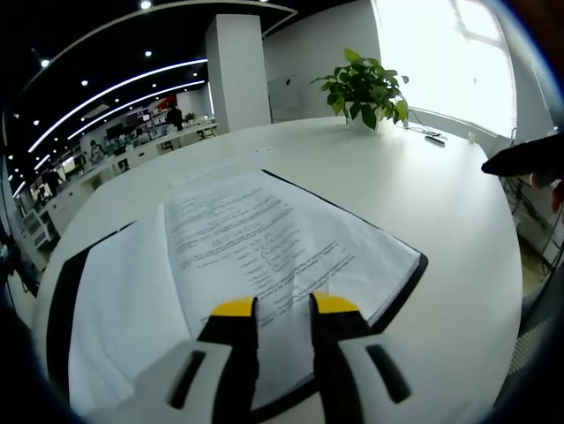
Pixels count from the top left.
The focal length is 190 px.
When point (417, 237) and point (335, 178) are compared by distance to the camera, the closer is point (417, 237).
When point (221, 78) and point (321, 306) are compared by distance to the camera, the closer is point (321, 306).
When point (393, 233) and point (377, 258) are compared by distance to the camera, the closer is point (377, 258).
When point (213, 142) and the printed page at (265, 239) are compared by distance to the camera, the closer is the printed page at (265, 239).
